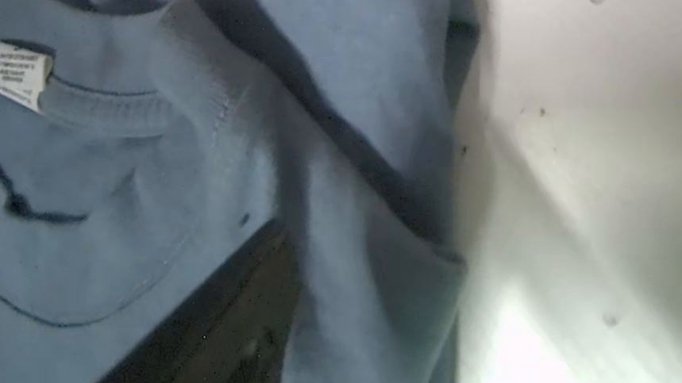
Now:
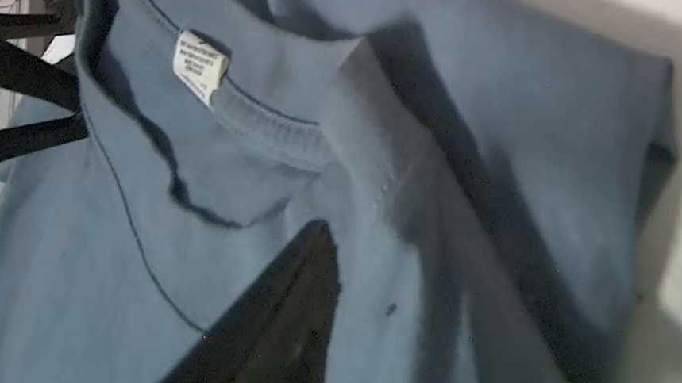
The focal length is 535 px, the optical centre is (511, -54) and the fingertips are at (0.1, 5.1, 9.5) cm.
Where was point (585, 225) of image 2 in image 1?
[406, 99]
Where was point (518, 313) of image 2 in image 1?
[363, 189]
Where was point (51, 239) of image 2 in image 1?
out of view
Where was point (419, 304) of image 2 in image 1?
[270, 206]
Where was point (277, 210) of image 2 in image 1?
[125, 182]
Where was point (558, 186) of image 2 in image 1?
[379, 74]
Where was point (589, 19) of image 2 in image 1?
out of view
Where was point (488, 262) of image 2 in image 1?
[332, 156]
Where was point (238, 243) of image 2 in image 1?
[91, 229]
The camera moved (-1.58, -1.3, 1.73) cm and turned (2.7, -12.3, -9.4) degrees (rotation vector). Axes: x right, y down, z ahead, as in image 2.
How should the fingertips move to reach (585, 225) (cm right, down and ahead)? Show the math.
Same point in image 1: (406, 99)
Lens distortion: small
Corrected for the turn = (406, 99) rotated by (-2.7, 12.3, 9.4) degrees = (496, 113)
Disparity in y = 113 - 225 = -112 px
Pixels from centre = 113 - (-54) = 167 px
Depth = (focal length * move down - pixels from centre * move ahead) / disparity = (535 * (-1.3) - 167 * 1.73) / (-112) = (-695.5 - 288.91) / (-112) = -984.41 / (-112) = 8.8 cm
Right of the camera: about 1.2 cm
Down from the camera: about 4.3 cm
From the fingertips = (right, down, depth) - fingertips = (1.2, 4.3, 8.8) - (0.1, 5.1, 9.5) = (1.1, -0.8, -0.7) cm
Between the fingers? maybe
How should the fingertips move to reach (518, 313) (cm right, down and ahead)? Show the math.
Same point in image 1: (363, 189)
Lens distortion: small
Corrected for the turn = (363, 189) rotated by (-2.7, 12.3, 9.4) degrees = (441, 191)
Disparity in y = 191 - 313 = -122 px
Pixels from centre = 191 - (-54) = 245 px
Depth = (focal length * move down - pixels from centre * move ahead) / disparity = (535 * (-1.3) - 245 * 1.73) / (-122) = (-695.5 - 423.85) / (-122) = -1119.35 / (-122) = 9.2 cm
Right of the camera: about 0.1 cm
Down from the camera: about 5.9 cm
From the fingertips = (right, down, depth) - fingertips = (0.1, 5.9, 9.2) - (0.1, 5.1, 9.5) = (0.0, 0.8, -0.3) cm
Between the fingers? yes
